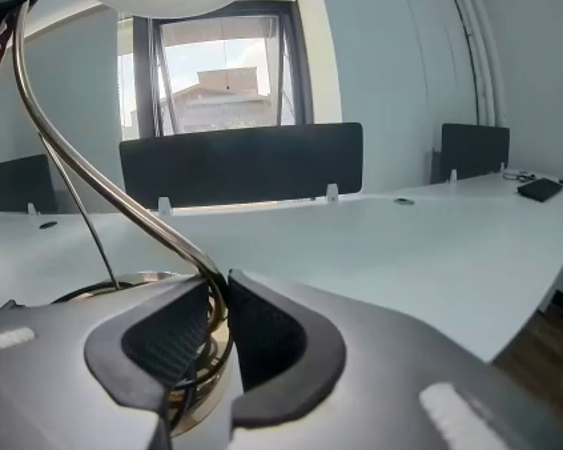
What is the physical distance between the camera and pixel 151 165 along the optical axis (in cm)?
47.7

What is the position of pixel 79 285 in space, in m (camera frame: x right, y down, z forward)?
(-0.331, 0.130, 0.240)

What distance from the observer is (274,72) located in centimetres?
91.5

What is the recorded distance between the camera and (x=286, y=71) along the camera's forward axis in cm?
88.8

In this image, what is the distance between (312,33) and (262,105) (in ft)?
1.523

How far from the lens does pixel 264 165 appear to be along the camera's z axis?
0.565m

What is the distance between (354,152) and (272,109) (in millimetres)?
640

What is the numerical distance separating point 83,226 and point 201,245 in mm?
413

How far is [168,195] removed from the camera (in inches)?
20.77

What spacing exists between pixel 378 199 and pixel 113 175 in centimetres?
101.1

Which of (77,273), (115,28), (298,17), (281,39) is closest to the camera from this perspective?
(77,273)

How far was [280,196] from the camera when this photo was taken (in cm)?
62.1

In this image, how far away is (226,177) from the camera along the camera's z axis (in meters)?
0.551

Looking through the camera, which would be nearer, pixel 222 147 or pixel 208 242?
pixel 208 242

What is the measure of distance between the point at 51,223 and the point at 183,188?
1.677ft

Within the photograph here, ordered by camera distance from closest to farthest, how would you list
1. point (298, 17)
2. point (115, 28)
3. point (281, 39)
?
point (115, 28) < point (298, 17) < point (281, 39)

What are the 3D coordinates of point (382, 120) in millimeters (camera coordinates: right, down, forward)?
(414, -377, 709)

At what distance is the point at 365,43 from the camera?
57.3 cm

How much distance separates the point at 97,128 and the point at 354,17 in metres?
1.123

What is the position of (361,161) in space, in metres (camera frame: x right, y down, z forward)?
(0.271, -0.196, 0.650)

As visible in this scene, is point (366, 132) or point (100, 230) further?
point (366, 132)

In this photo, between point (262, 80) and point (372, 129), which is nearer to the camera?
point (372, 129)

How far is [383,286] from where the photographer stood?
0.318m
